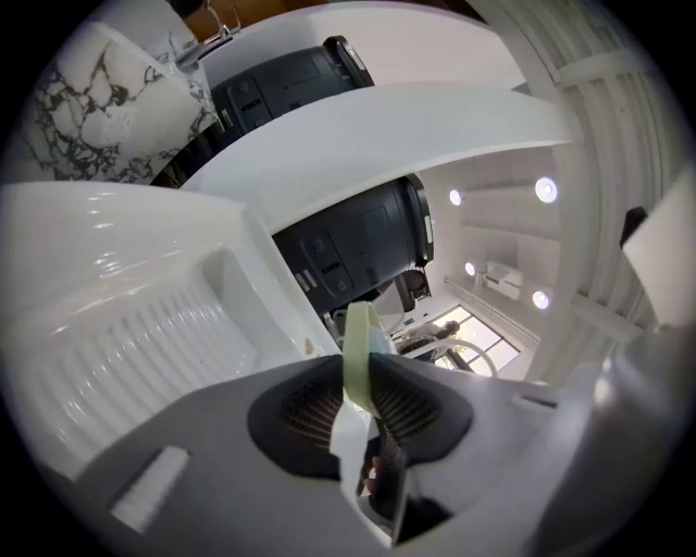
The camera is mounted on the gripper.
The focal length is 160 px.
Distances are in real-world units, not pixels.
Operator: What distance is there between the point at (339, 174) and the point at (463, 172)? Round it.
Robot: Around 6.3 metres
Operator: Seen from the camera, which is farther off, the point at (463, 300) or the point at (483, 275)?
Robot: The point at (463, 300)
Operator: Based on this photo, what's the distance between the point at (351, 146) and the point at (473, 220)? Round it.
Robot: Around 6.5 metres
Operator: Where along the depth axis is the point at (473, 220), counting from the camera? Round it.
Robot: Around 4.9 metres
